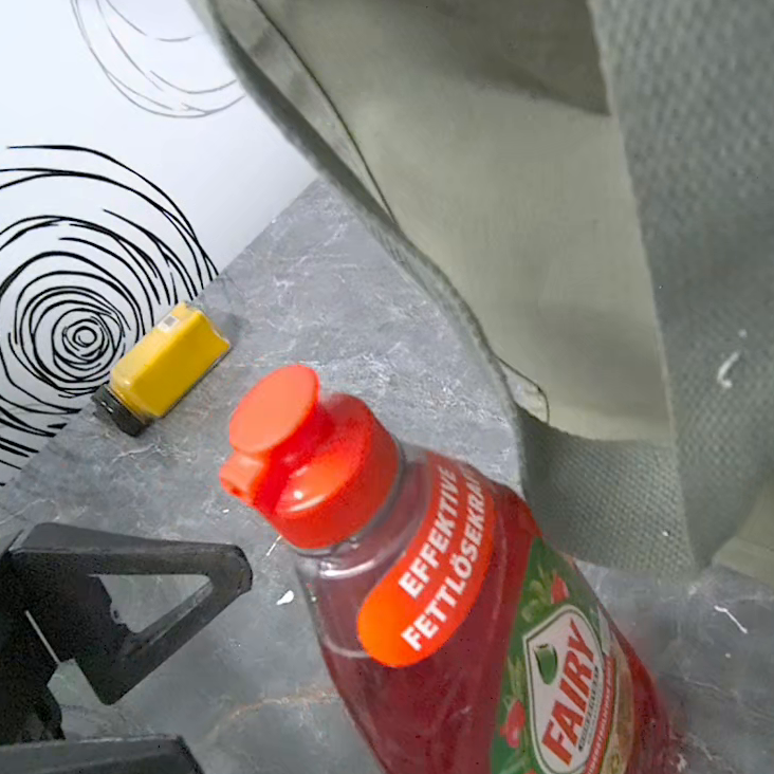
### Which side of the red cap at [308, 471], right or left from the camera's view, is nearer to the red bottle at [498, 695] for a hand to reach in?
Right

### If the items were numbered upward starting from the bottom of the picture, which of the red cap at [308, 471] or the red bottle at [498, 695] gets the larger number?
The red cap

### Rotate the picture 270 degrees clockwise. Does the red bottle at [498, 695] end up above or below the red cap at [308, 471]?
Above

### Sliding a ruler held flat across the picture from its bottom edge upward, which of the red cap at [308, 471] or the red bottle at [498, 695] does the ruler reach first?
The red bottle

